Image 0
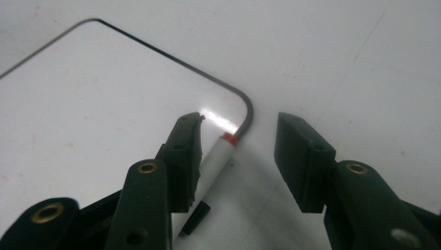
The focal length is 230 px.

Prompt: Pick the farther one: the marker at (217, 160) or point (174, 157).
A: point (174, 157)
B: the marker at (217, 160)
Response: B

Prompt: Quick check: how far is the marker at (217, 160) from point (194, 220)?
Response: 3.1 cm

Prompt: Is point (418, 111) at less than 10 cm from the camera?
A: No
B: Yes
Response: A

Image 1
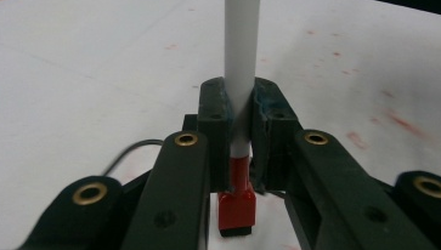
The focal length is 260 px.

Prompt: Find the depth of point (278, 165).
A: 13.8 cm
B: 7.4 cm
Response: B

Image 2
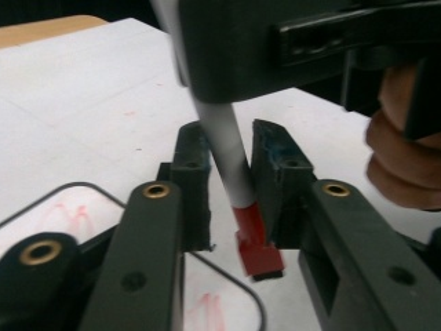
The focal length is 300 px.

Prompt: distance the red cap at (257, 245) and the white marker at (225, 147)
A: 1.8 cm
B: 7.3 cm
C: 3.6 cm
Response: C

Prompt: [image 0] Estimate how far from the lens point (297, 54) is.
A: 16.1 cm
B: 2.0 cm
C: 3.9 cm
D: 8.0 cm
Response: A

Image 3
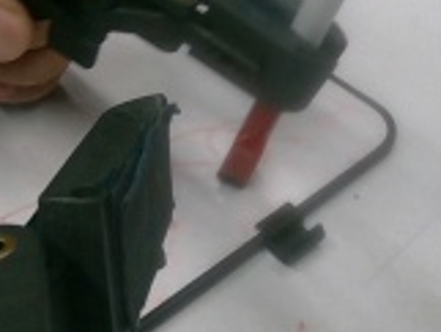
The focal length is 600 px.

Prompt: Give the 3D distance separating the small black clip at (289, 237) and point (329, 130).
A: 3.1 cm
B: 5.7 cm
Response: B

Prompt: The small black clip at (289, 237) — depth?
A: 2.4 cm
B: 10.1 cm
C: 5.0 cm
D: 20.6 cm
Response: D

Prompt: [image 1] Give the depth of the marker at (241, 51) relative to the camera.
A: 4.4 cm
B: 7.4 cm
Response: B

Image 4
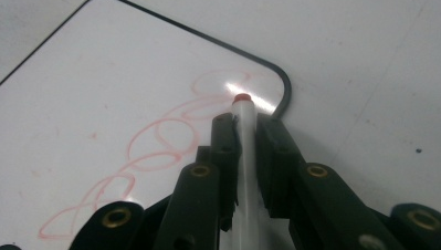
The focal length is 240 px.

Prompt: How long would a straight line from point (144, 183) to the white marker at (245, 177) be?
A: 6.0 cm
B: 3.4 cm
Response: A

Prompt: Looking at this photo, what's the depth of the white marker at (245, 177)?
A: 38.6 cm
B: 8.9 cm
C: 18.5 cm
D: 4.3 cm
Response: B

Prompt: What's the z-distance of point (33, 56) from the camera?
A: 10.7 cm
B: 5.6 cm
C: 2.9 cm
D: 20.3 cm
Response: D

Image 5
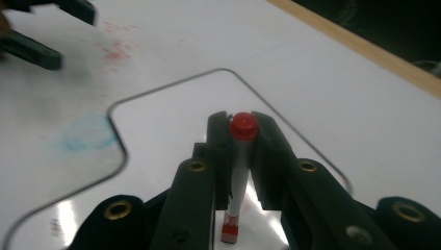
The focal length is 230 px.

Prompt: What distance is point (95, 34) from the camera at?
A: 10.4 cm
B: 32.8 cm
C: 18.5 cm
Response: B

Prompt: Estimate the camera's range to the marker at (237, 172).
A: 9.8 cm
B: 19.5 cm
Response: A

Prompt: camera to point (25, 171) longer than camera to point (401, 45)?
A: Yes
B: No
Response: B

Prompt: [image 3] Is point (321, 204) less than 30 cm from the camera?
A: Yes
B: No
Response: A

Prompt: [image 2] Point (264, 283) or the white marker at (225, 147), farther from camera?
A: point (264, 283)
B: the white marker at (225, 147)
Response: A

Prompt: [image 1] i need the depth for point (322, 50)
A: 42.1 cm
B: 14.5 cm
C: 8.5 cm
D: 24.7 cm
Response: D

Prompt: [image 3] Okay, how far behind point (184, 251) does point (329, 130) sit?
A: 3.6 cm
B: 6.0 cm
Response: A

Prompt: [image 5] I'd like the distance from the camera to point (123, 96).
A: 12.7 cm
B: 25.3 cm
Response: B

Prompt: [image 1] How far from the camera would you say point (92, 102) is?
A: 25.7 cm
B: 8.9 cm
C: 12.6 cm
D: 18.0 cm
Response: D

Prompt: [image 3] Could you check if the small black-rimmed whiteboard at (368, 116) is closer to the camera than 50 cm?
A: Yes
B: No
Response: A

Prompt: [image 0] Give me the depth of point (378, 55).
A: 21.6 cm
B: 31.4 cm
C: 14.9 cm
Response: C

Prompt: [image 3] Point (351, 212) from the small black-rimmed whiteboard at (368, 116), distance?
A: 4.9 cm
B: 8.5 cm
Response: A

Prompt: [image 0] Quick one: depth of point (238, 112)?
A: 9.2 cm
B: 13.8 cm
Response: B

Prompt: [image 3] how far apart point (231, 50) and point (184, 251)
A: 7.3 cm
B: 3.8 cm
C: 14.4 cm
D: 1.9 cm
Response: A

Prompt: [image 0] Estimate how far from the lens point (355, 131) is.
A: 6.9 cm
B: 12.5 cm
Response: B

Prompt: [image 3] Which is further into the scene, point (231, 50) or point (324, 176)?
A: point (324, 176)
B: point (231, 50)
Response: A

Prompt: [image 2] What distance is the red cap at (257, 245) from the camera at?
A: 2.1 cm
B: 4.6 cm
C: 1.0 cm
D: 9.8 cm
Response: D

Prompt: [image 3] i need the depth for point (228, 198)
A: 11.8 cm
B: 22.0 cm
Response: B

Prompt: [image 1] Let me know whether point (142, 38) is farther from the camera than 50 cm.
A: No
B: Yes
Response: A

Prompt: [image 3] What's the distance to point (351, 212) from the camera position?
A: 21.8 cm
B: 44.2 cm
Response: A

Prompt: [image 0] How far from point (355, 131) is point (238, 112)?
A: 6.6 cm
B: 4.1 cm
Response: A

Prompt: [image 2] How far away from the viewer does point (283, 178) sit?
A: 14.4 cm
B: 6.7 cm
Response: B

